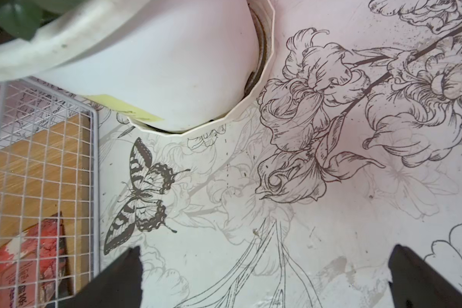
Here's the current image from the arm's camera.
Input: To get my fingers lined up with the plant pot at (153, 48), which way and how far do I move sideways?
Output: left: 0.056 metres
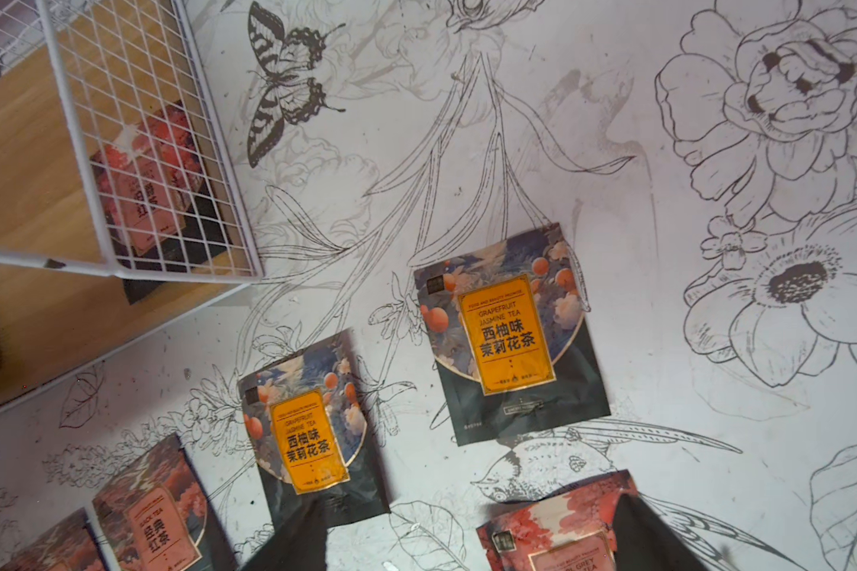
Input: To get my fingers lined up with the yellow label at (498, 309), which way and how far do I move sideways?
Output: right: 0.013 metres
